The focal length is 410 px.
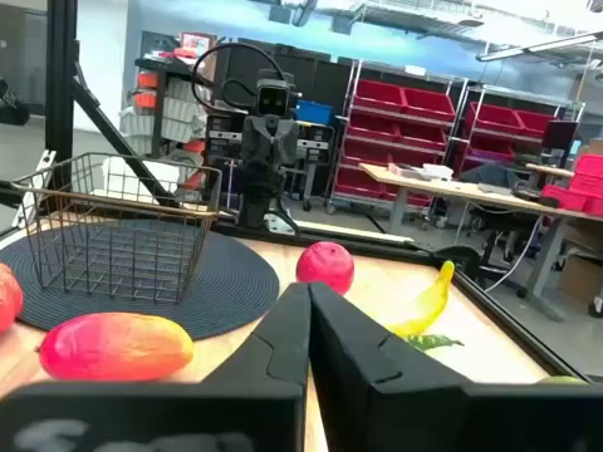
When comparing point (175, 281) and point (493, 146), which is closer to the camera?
point (175, 281)

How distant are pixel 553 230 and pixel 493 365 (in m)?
2.804

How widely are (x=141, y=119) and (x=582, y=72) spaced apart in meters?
5.128

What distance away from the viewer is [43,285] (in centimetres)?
44.1

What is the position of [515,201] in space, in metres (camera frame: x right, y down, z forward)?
(1.316, -0.151, 2.626)

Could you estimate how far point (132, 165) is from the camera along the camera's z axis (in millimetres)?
685

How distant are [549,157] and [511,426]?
4542 mm

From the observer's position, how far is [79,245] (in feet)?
1.831

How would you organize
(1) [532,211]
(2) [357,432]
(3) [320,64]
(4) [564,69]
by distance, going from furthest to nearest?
(4) [564,69] > (3) [320,64] > (1) [532,211] > (2) [357,432]

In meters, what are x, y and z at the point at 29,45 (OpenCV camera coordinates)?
(-3.187, -2.115, 4.452)

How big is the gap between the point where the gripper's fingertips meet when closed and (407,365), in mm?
49

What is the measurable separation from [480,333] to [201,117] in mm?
2278

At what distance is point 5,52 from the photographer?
443.8 centimetres

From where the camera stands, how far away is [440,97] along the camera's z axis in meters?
4.073

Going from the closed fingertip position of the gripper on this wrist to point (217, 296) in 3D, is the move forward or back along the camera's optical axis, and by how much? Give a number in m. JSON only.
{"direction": "forward", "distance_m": 0.401}

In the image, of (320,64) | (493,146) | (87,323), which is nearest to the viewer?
(87,323)

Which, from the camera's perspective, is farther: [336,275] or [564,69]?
[564,69]

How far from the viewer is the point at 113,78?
4606mm

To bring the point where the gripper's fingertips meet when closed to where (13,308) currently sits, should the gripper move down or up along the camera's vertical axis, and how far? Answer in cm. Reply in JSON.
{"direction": "down", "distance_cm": 5.7}

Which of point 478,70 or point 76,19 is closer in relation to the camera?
point 76,19

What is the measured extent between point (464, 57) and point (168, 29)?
138.65 inches

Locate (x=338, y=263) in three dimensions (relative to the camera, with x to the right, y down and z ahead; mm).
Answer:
(47, 49, 541)

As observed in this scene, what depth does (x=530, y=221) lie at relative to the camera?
2942mm

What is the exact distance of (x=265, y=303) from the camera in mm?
519

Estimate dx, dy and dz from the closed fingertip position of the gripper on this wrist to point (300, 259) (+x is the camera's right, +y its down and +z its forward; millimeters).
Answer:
(-3, 27, 454)

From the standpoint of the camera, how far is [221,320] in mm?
458

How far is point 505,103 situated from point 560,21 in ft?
3.287
